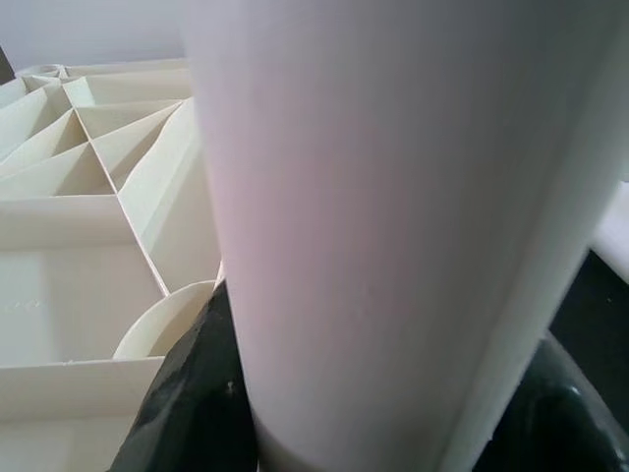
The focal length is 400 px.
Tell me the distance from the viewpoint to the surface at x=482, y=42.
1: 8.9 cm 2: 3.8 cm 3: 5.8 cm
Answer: 2
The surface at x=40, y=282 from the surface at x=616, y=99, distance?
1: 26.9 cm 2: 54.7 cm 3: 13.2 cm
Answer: 1
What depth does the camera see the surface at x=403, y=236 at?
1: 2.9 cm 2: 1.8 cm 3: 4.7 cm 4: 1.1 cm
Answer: 3
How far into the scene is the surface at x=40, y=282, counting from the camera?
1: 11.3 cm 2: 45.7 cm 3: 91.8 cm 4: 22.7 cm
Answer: 4
